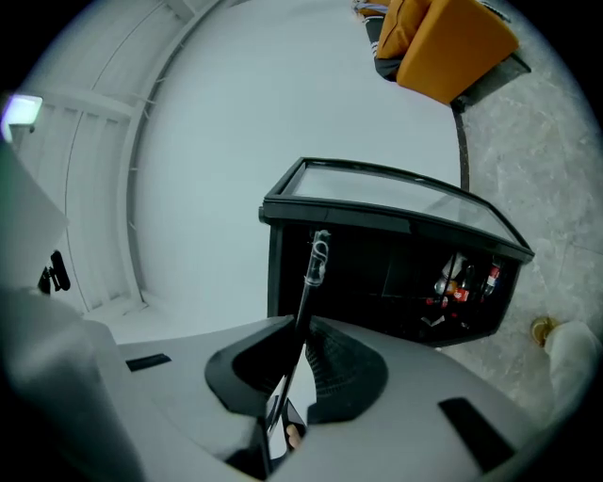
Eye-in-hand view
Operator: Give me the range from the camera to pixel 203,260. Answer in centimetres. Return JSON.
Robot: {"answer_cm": 82.7}
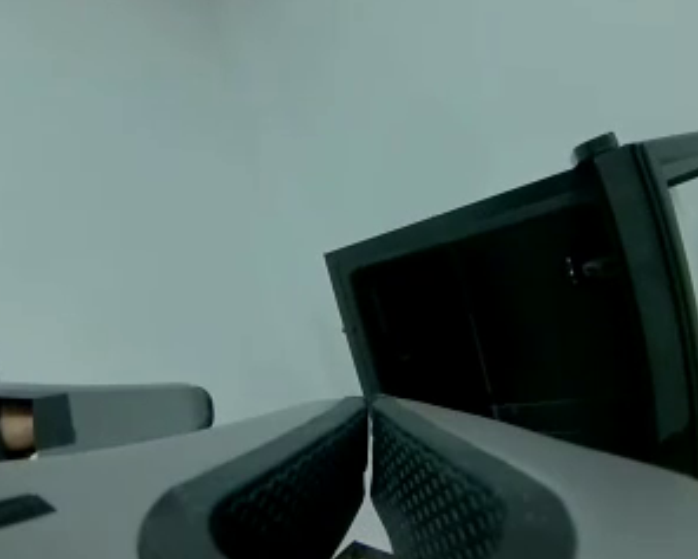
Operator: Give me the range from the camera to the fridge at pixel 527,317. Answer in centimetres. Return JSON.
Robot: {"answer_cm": 61.8}
